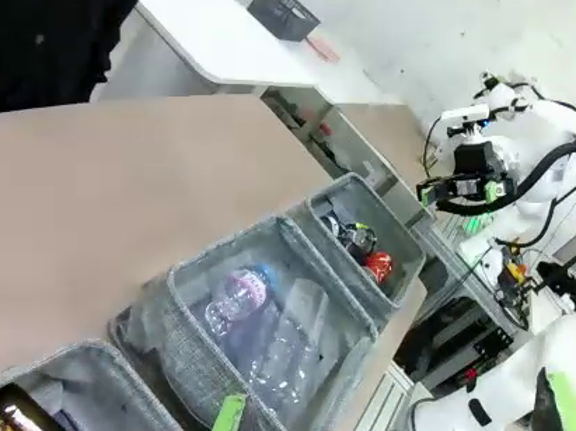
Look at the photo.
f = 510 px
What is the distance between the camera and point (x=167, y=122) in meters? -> roughly 0.82 m
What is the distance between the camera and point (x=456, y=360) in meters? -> roughly 2.01 m
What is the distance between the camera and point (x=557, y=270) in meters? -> roughly 2.34 m
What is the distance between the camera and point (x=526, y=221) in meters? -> roughly 1.93 m
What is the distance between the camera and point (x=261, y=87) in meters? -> roughly 1.28 m
